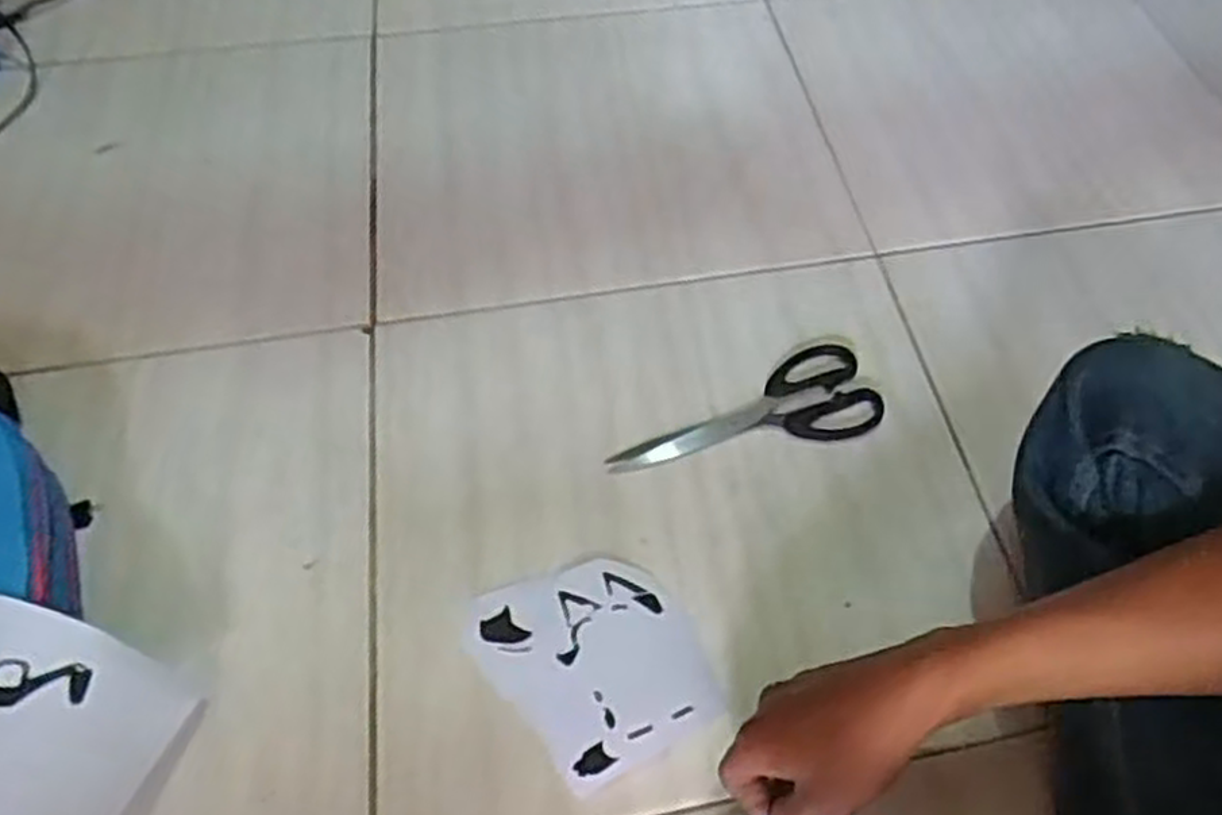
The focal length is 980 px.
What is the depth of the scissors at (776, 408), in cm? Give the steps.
Edge pixels: (606, 458), (883, 418)
Physical size across the line of sight ≈ 19.8 cm
Size in the image = sqrt((883 - 606)^2 + (458 - 418)^2) = 280 px
Depth = focal length * physical size / size in the image = 980 * 19.8 / 280 = 69.3 cm
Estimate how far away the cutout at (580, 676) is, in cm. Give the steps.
Edge pixels: (535, 577), (647, 763)
Physical size across the line of sight ≈ 12.9 cm
Size in the image = sqrt((647 - 535)^2 + (763 - 577)^2) = 217 px
Depth = focal length * physical size / size in the image = 980 * 12.9 / 217 = 58.3 cm
